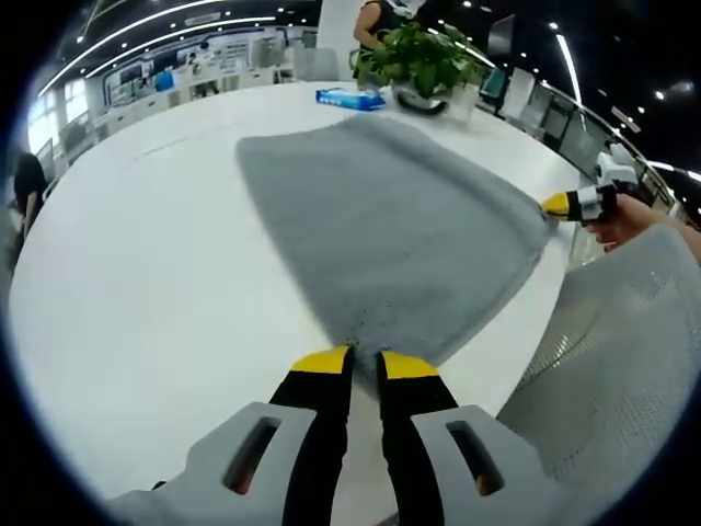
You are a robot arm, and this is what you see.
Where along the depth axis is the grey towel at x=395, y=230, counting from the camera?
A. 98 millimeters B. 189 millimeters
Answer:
B
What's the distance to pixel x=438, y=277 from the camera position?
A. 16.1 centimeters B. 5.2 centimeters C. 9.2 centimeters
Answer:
A
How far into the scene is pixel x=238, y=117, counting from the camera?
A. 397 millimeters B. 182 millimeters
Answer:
A
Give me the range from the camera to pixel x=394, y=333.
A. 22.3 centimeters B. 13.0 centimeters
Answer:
B
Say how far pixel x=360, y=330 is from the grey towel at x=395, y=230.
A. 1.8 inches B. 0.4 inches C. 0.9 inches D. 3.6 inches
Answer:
D
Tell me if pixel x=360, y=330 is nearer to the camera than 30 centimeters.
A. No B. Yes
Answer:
B
